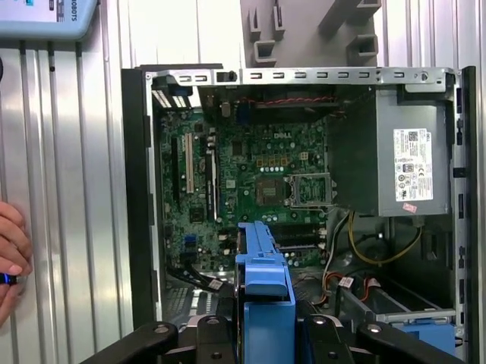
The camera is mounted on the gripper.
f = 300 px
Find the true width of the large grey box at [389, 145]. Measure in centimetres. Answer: Something like 15.6 centimetres.
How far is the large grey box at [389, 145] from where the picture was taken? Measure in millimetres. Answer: I'd estimate 321 millimetres.
